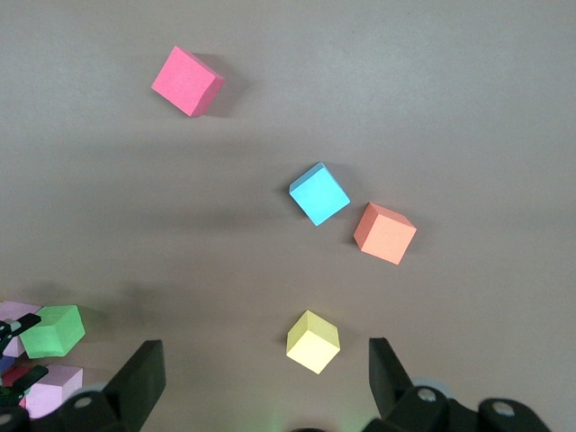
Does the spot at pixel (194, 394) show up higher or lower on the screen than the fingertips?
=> lower
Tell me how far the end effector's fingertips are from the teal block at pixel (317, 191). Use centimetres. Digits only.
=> 32.3
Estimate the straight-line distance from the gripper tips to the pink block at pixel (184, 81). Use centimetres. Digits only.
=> 37.2
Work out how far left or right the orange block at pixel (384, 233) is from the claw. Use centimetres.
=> 14.4 to the right
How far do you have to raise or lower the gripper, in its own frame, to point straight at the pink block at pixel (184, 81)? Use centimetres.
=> 19.6 up
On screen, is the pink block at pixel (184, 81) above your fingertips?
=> yes
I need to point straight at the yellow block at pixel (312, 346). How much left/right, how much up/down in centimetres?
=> 5.0 to the right / 18.4 down
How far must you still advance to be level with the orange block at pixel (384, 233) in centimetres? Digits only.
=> 31.7
